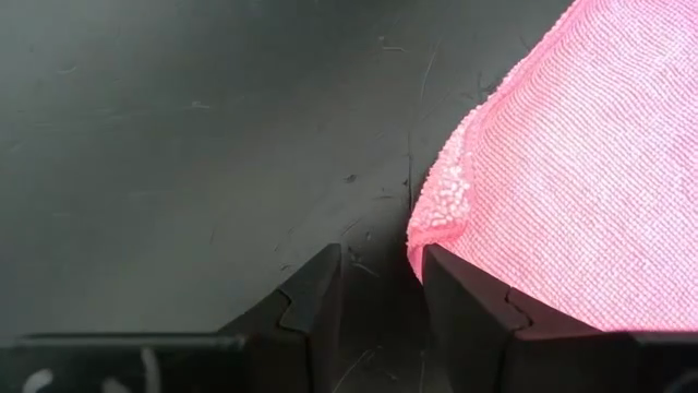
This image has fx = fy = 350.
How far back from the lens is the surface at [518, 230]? 13.1 centimetres from the camera.
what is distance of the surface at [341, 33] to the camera The surface at [341, 33] sits about 15.2 centimetres away.
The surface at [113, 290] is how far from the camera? It's about 13.5 centimetres away.
